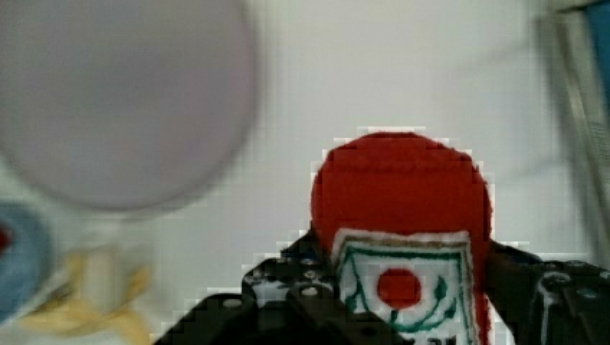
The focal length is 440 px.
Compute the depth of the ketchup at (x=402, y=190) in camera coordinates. Roughly 14.8 cm.
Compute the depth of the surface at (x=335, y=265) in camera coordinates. Roughly 13.7 cm.
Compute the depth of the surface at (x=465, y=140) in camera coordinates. Roughly 39.7 cm.
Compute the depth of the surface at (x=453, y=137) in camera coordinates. Roughly 39.8 cm.
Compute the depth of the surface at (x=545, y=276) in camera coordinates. Roughly 12.4 cm.
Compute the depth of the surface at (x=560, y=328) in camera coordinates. Roughly 10.7 cm.
